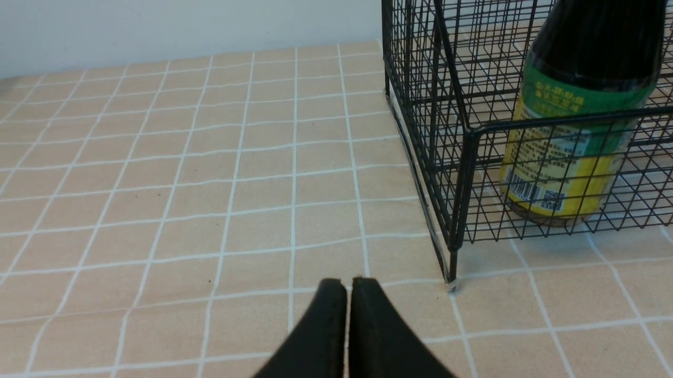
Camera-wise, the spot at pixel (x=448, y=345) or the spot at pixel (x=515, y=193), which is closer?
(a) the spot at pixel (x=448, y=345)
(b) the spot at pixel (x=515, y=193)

(a)

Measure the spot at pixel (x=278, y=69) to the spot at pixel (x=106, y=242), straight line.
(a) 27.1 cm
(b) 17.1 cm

(a)

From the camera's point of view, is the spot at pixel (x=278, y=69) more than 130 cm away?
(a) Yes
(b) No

(b)

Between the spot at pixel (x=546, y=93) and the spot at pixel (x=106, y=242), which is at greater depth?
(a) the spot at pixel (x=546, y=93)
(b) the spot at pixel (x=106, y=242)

(b)

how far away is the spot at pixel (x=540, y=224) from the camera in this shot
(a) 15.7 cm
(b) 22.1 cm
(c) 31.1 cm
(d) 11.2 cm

(c)

